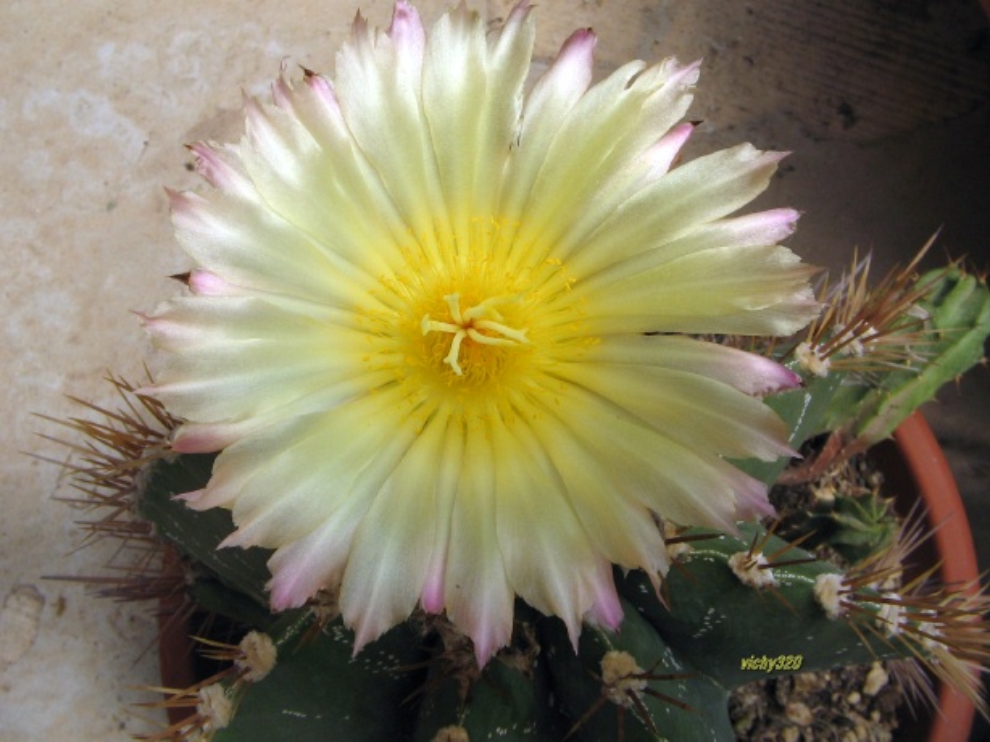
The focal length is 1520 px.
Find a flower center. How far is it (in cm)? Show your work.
Location: (474, 326)
Opposite edges: (423, 333), (524, 329)
Size in pixels = √((524 - 423)² + (333 - 329)²) = 101 px
Real size ≈ 1.4 cm
Distance = focal length · real size / size in pixels = 1520 · 1.4 / 101 = 21.1 cm
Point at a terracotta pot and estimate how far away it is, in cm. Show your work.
Location: (902, 478)
Opposite edges: (166, 671), (966, 542)
Size in pixels = √((966 - 166)² + (671 - 542)²) = 810 px
Real size ≈ 14.8 cm
Distance = focal length · real size / size in pixels = 1520 · 14.8 / 810 = 27.8 cm
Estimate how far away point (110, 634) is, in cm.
33.8
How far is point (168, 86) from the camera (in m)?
0.371
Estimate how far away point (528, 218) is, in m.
0.206
